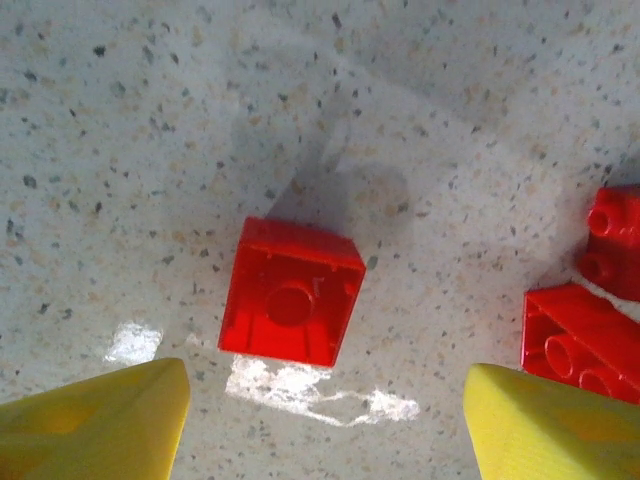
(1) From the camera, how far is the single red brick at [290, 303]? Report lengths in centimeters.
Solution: It's about 9.9 cm away.
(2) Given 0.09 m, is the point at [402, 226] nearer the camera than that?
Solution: No.
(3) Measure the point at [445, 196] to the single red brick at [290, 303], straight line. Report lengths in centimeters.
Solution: That's roughly 5.7 cm.
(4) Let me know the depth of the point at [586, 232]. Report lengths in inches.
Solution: About 5.0 in from the camera.
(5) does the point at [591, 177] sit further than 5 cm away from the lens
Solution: Yes.
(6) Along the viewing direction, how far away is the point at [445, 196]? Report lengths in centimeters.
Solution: Roughly 11.7 cm from the viewpoint.
